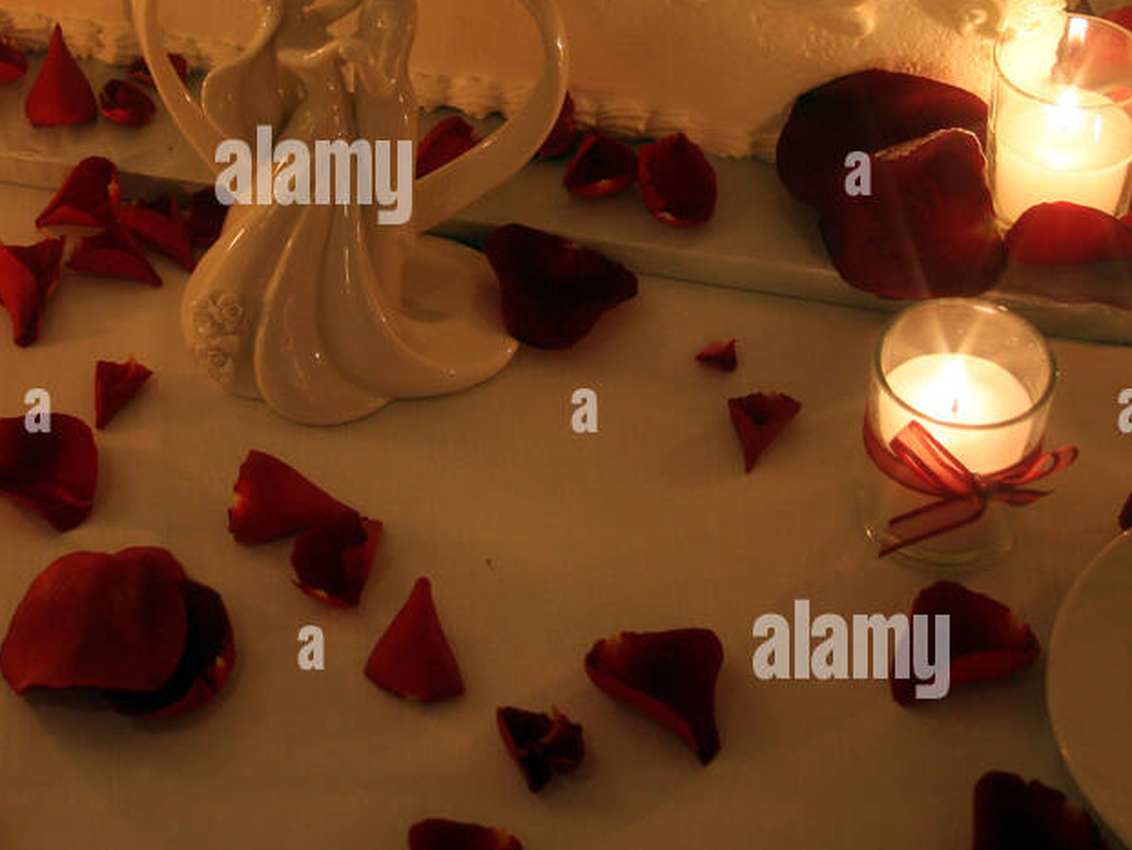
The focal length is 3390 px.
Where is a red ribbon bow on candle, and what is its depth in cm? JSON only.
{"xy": [952, 484], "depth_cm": 92.2}
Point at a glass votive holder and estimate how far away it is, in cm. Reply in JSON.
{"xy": [956, 431], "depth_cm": 92.1}
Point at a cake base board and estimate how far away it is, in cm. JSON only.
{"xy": [168, 163], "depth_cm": 107.3}
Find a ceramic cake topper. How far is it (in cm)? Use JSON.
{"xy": [338, 176], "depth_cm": 95.7}
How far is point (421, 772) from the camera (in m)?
0.910
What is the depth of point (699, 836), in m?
0.896
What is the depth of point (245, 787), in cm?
90.7
